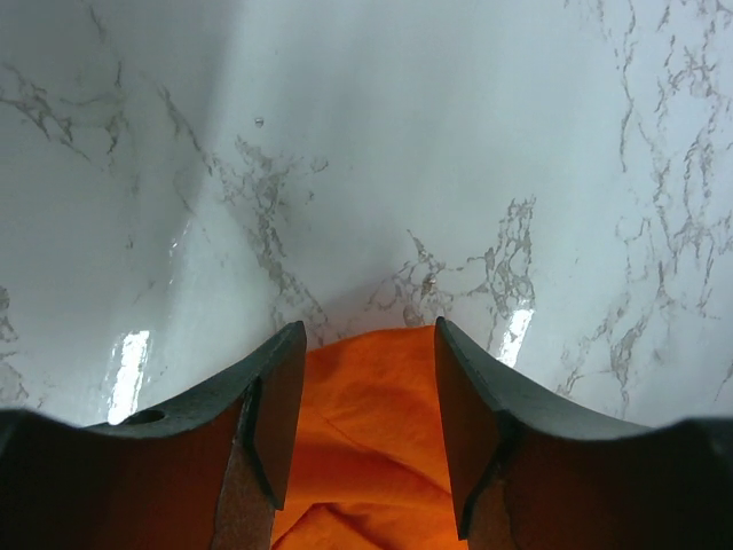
1. distance from camera to the spot at pixel (420, 24)? Give it in m. Round it. Just the number.
0.16
2. How far apart, point to point, are the spot at pixel (241, 102) and the spot at pixel (576, 196)? Give it in m. Round it. Just the number.
0.14
3. Compare the spot at pixel (576, 196) with the spot at pixel (282, 151): which one is closer to the camera?
spot at pixel (282, 151)
4. Has the spot at pixel (293, 225) got more than 0.1 meters of space between it and the camera? True or false?
true
5. Tell me the distance from the viewpoint to the spot at pixel (9, 392). Give it in m. Round it. Just the number.
0.16
6. Any idea how far the spot at pixel (282, 151) is from the spot at pixel (9, 392)? Give it in m. Round it. Just the number.
0.13
7. Estimate the distance that separates the spot at pixel (420, 24) and the spot at pixel (531, 46). Give it in m. Round it. Just the number.
0.05
8. Is it more than 0.4 meters from the camera to the spot at pixel (241, 102)? True or false?
false
